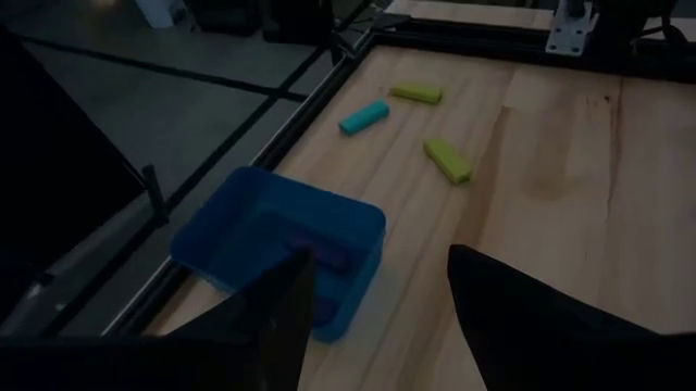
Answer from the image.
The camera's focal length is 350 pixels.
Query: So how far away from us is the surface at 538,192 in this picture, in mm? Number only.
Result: 395
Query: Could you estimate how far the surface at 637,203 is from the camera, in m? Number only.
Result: 0.370
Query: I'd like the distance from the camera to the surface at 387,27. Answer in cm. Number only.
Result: 64.3
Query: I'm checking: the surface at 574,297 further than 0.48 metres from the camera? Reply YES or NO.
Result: NO
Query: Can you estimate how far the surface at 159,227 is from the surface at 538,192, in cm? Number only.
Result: 159.6
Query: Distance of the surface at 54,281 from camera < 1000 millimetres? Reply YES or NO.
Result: NO
